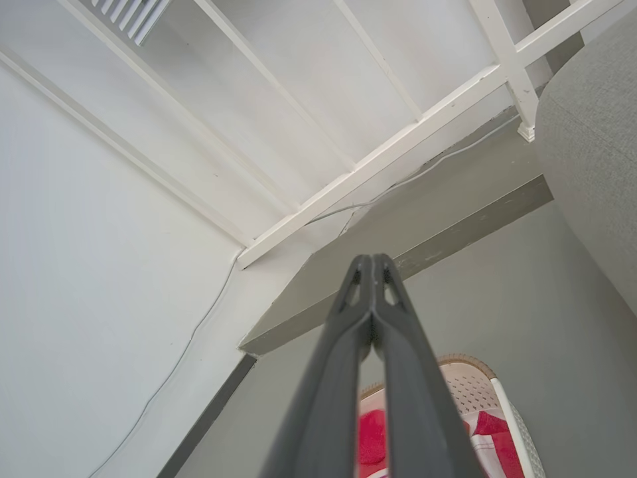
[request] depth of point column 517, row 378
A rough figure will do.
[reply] Roughly 44 cm from the viewpoint.
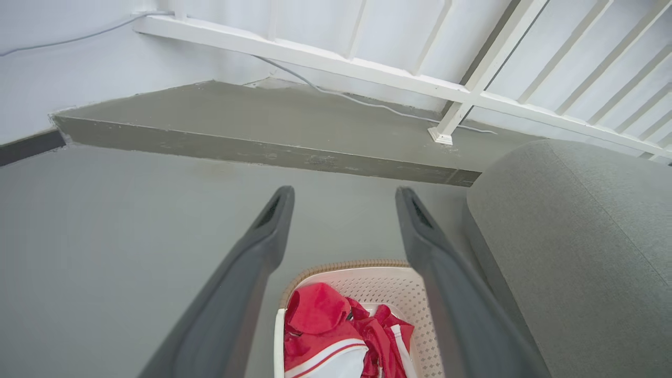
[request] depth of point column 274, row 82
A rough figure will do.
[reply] Roughly 80 cm from the viewpoint.
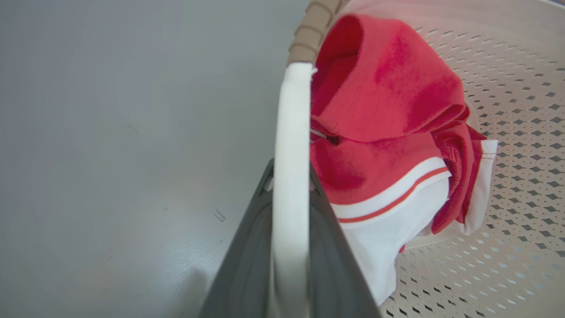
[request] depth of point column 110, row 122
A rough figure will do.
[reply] Roughly 32 cm from the viewpoint.
